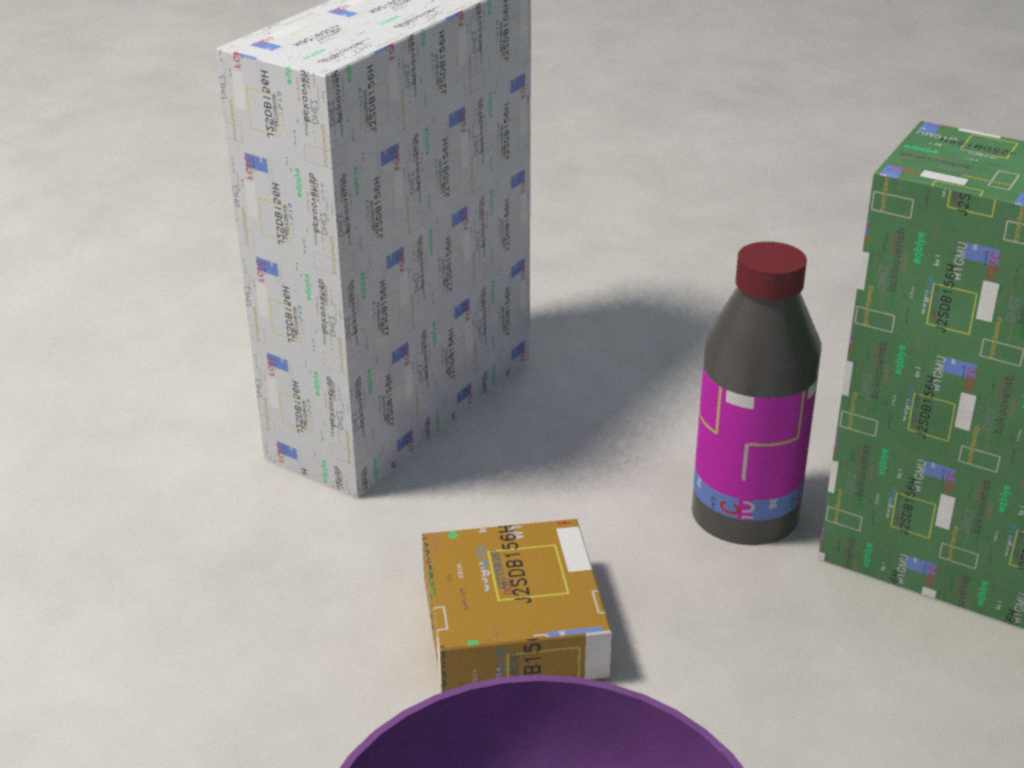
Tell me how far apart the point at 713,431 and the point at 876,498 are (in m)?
0.08

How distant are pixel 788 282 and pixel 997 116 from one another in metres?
0.59

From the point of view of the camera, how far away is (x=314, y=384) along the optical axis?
27.29 inches

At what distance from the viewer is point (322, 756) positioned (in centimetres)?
57.4

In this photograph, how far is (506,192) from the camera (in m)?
0.75

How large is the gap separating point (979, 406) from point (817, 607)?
119 millimetres

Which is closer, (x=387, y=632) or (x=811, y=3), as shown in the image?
(x=387, y=632)

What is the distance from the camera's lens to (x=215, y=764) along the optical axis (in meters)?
0.57

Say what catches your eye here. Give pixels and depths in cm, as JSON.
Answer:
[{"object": "bottle", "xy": [757, 401], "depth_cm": 64.1}]

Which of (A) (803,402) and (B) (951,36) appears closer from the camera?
(A) (803,402)

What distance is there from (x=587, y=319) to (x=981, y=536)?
12.04 inches

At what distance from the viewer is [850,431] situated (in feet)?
2.07

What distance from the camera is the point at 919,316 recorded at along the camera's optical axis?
588 millimetres

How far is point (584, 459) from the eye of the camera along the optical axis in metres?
0.74

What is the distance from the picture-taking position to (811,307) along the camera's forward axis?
0.88m

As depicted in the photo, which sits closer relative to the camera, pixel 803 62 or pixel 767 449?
pixel 767 449

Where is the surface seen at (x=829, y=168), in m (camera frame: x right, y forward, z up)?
(0.230, 1.044, 0.156)

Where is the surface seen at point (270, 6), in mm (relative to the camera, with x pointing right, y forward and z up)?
(-227, 1355, 354)
